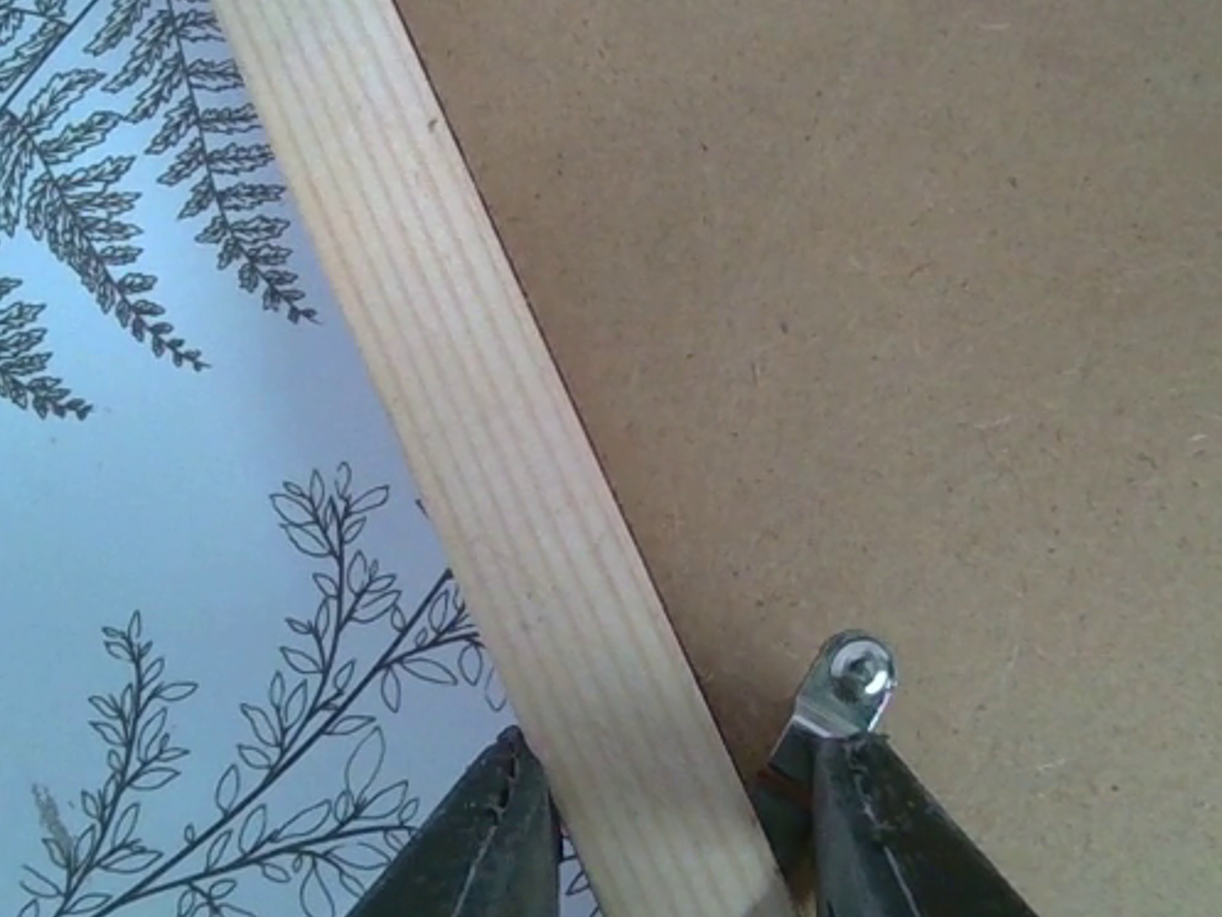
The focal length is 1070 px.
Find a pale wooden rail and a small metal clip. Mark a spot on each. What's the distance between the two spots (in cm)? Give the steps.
Pale wooden rail: pixel (431, 315), depth ~ 10.0 cm
Small metal clip: pixel (854, 674), depth ~ 11.0 cm
Difference in the image plane ~ 5.5 cm
Depth difference = 11.0 - 10.0 = 1.0 cm
Straight-line distance = sqrt(difference in the image plane**2 + depth difference**2) = sqrt(5.5**2 + 1.0**2) = 5.6 cm
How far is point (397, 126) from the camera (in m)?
0.102
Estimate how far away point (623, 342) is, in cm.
11.7
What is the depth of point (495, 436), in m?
0.099
